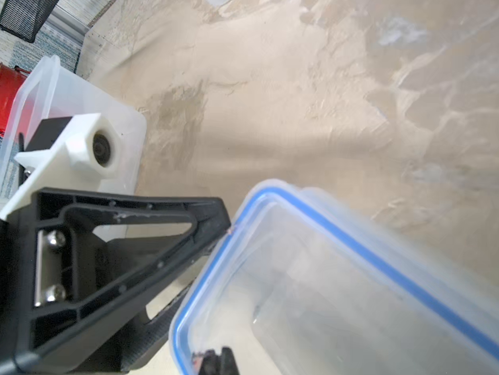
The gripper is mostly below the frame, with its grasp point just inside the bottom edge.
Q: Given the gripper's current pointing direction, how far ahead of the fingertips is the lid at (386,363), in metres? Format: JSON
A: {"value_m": 0.014}
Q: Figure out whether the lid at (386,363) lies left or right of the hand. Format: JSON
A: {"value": "right"}
